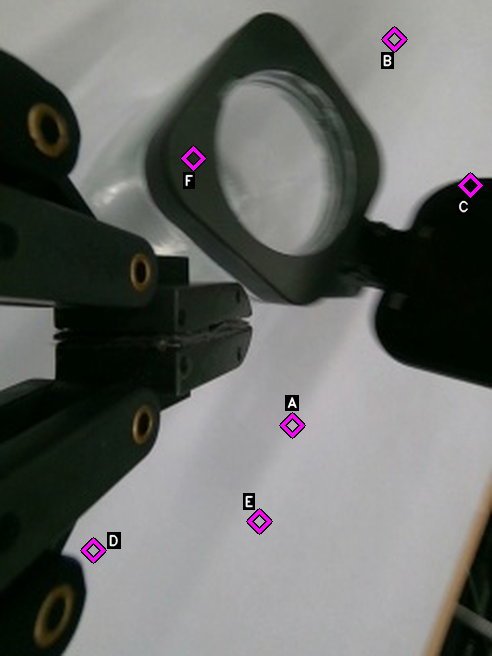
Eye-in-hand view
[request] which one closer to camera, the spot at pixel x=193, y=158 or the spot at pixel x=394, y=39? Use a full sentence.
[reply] Between the spot at pixel x=193, y=158 and the spot at pixel x=394, y=39, the one more in the foreground is the spot at pixel x=193, y=158.
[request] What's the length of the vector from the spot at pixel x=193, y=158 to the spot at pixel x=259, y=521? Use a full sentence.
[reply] The straight-line distance between the spot at pixel x=193, y=158 and the spot at pixel x=259, y=521 is 7.8 in.
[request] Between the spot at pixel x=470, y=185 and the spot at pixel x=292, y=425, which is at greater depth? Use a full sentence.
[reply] Between the spot at pixel x=292, y=425 and the spot at pixel x=470, y=185, the one that lies farther from the camera is the spot at pixel x=292, y=425.
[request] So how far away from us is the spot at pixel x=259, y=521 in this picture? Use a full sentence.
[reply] Measured from the camera, the spot at pixel x=259, y=521 is 9.6 in away.
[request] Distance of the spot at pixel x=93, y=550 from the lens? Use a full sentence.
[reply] The camera is separated from the spot at pixel x=93, y=550 by 7.5 in.
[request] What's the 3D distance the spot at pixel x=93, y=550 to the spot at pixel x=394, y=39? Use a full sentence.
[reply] The segment joining the spot at pixel x=93, y=550 and the spot at pixel x=394, y=39 has a length of 13.2 in.
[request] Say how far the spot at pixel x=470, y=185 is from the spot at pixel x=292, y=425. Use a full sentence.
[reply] Taking depth into account, the spot at pixel x=470, y=185 and the spot at pixel x=292, y=425 are 6.1 in apart.
